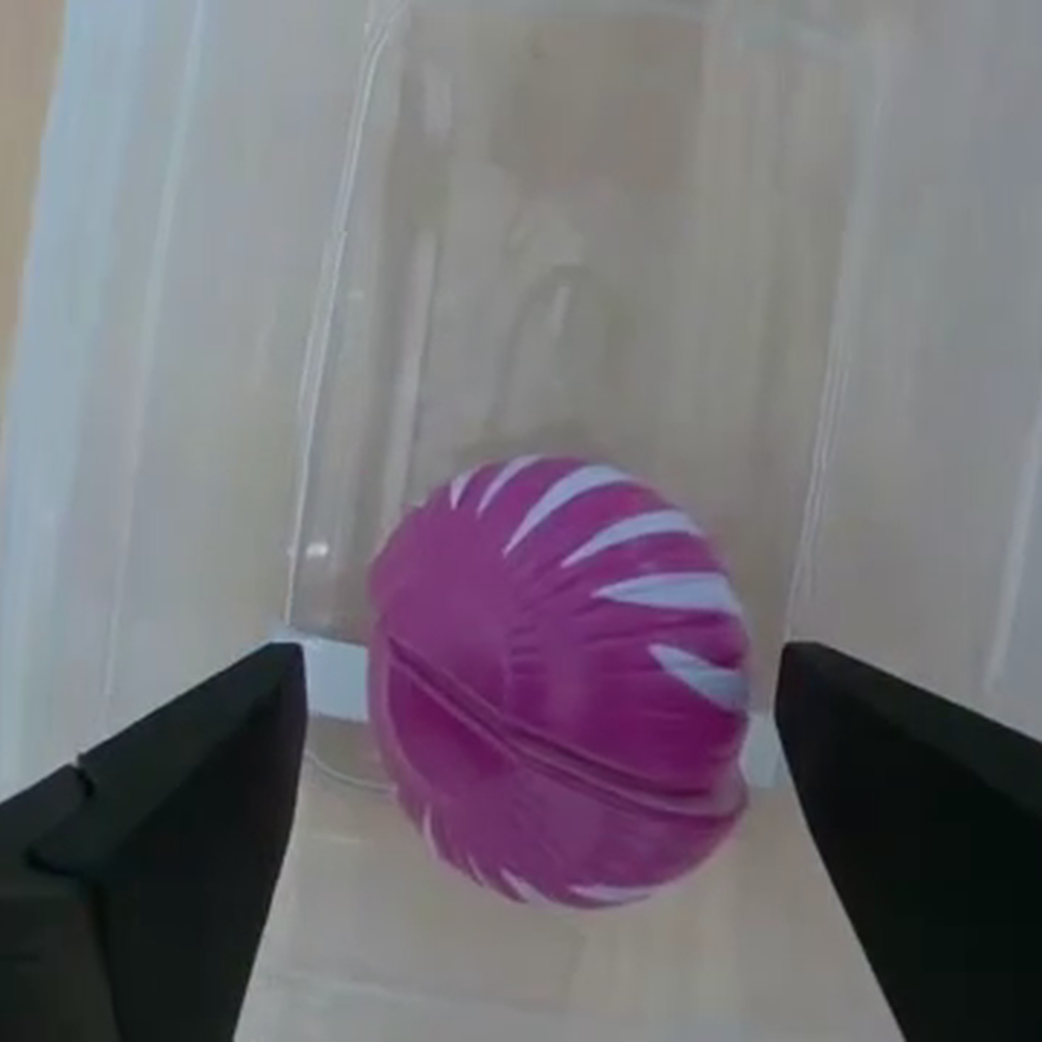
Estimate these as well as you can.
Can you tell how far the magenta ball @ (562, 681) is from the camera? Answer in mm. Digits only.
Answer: 104
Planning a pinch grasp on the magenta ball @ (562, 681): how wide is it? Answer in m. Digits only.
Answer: 0.046
